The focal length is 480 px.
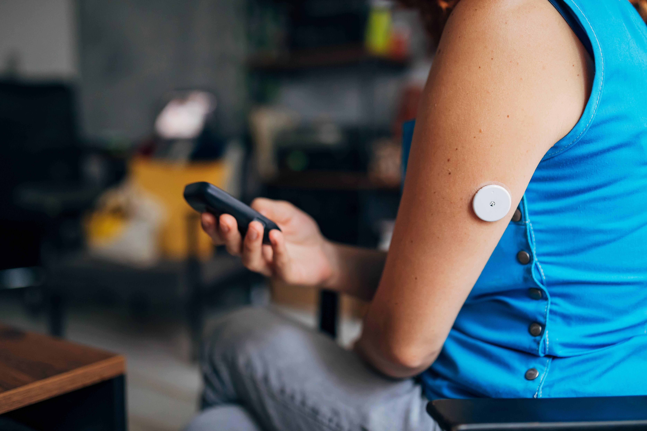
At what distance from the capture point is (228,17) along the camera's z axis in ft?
10.8

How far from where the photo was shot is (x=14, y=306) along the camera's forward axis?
2578 millimetres

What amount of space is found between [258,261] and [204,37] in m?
3.17

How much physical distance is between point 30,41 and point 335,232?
122 inches

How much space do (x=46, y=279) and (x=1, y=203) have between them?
104 cm

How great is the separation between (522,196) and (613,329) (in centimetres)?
19

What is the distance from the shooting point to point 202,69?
3.46 metres

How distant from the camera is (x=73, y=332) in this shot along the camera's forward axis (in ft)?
7.20

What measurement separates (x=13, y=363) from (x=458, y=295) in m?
0.57

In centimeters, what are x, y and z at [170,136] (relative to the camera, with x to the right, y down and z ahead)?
(-105, -55, 330)

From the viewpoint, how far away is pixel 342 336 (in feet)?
7.03

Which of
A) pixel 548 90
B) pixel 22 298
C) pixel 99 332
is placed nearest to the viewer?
pixel 548 90

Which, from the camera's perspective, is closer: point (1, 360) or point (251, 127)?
point (1, 360)

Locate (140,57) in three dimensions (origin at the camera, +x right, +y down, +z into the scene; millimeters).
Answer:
(-1438, -1242, 3766)

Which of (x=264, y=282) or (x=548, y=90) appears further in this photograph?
(x=264, y=282)

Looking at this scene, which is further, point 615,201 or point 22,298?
point 22,298

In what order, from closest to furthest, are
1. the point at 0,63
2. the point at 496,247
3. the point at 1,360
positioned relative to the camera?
the point at 496,247 → the point at 1,360 → the point at 0,63

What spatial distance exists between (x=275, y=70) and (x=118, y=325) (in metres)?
1.76

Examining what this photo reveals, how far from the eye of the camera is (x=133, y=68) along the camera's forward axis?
3818 millimetres

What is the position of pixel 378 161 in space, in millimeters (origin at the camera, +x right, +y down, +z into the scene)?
(291, -289, 2553)

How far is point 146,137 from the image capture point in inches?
145

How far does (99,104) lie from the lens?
13.3 ft

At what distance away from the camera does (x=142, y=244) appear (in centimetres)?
193
